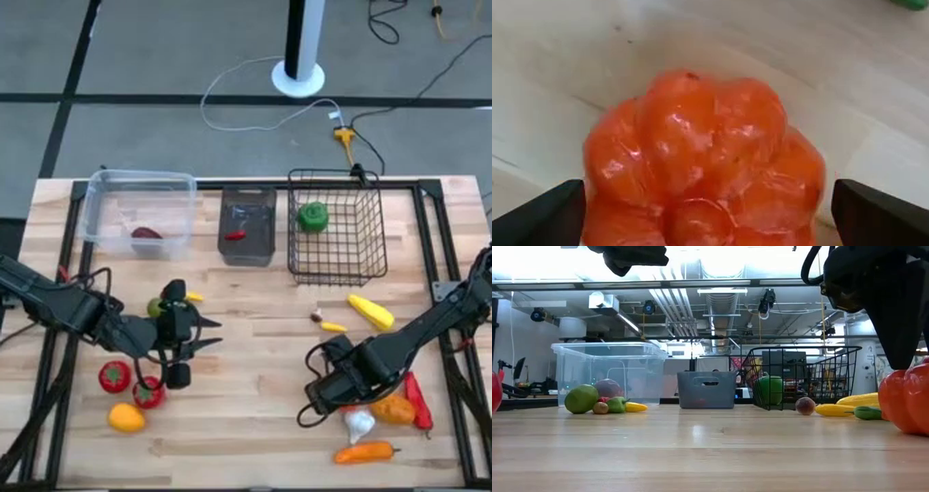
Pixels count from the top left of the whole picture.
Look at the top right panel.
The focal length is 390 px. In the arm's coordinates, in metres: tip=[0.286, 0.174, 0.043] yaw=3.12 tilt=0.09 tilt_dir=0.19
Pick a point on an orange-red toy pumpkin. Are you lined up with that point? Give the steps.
Orange-red toy pumpkin: pixel (702, 203)
Spot straight below the gripper: (718, 200)
Error right in the picture ~ -0.004 m
Error up in the picture ~ 0.003 m
Picture right, in the arm's axes = (cos(yaw), sin(yaw)) = (cos(3.12), sin(3.12)) = (-1.000, 0.022)
Picture up, in the arm's axes = (-sin(yaw), cos(yaw)) = (-0.022, -1.000)
Move = error right * picture right + error up * picture up = -0.004 * (-1.000, 0.022) + 0.003 * (-0.022, -1.000) = (0.004, -0.003) m
New position = tip + move = (0.286, 0.174) + (0.004, -0.003) = (0.290, 0.171) m
Distance to move = sqrt(0.004**2 + (-0.003)**2) = 0.005 m
Lined up (within 0.02 m)? 0.005 < 0.02, so yes
